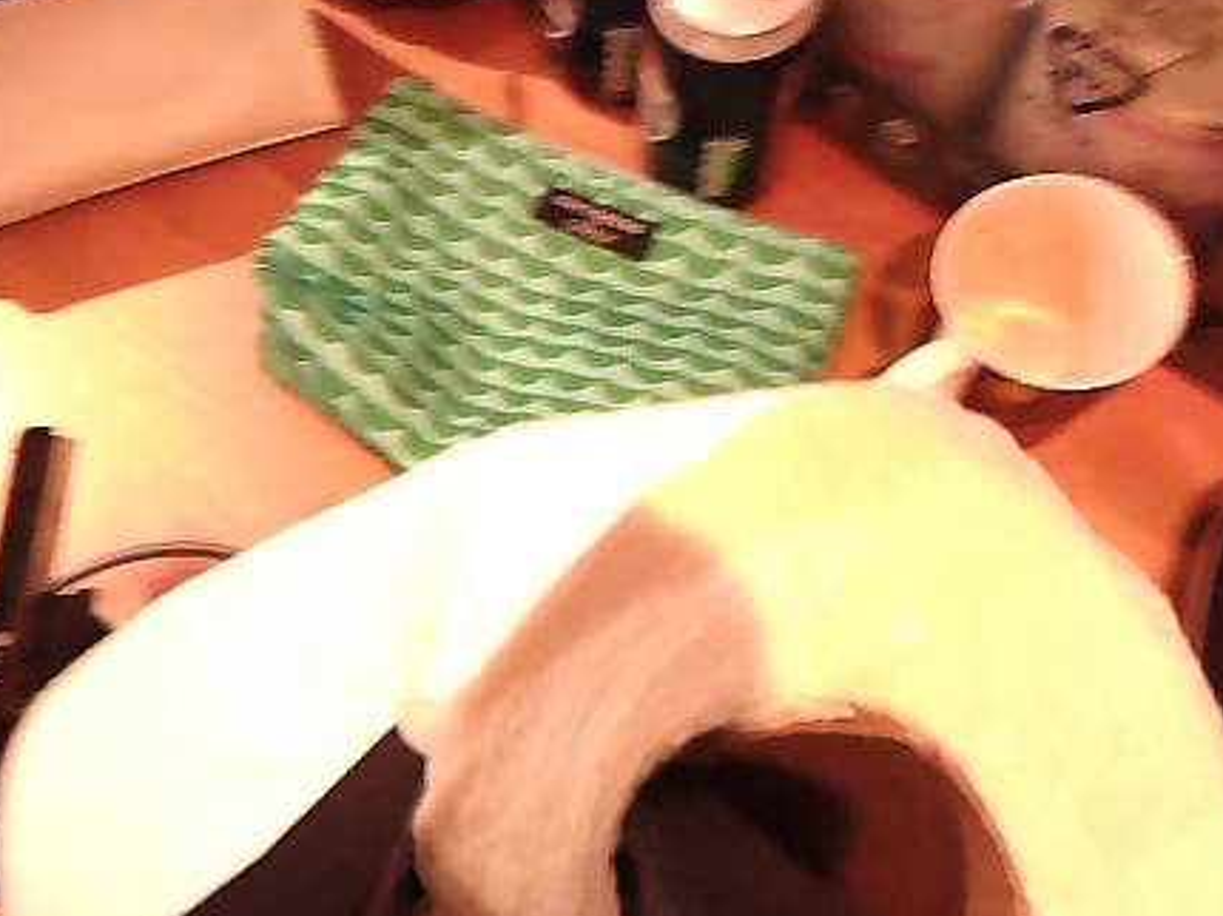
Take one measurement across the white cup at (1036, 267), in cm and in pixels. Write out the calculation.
True span ≈ 7.6 cm
Edges: (1033, 177), (1041, 385)
Span in the image = √((1041 - 1033)² + (385 - 177)²) = 208 px
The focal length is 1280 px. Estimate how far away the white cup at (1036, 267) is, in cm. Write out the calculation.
Depth = focal length · true span / span in the image = 1280 · 7.6 / 208 = 46.8 cm
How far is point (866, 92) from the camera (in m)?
0.529
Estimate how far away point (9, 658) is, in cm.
33.2
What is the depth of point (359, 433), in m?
0.496
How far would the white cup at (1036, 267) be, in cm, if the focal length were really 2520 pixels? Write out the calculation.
Depth = focal length · true span / span in the image = 2520 · 7.6 / 208 = 92.1 cm
